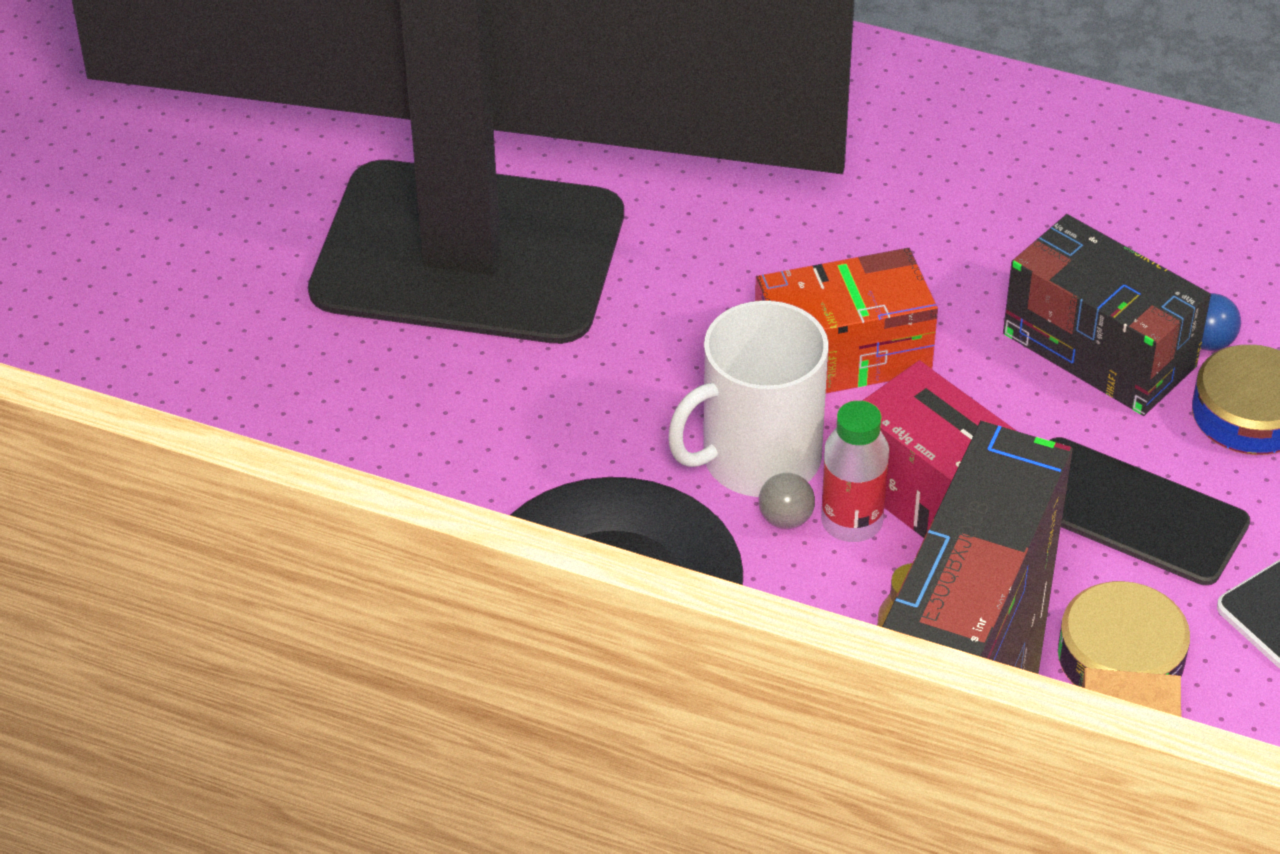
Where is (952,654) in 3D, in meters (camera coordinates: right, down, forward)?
(0.133, 0.097, 1.214)

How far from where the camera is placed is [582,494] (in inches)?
79.06

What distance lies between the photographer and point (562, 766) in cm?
135.8

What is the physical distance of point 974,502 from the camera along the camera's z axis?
162.4 cm

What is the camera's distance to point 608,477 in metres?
2.015

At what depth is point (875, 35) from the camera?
2.373 meters

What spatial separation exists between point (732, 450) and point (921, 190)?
0.353m

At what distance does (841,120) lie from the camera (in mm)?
2021

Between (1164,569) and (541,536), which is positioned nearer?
(541,536)

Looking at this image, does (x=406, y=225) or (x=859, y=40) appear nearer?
(x=406, y=225)

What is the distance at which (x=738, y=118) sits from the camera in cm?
203.9

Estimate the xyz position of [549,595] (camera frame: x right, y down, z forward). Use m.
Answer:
(-0.040, 0.075, 1.266)

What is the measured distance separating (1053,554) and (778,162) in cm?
46.6

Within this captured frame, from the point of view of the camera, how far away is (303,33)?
2062 mm

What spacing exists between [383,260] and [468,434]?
187 mm

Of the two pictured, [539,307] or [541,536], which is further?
[539,307]

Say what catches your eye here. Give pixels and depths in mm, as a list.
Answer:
- phone (1150, 516): 1998 mm
- ball (786, 500): 1975 mm

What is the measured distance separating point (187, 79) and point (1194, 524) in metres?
0.803
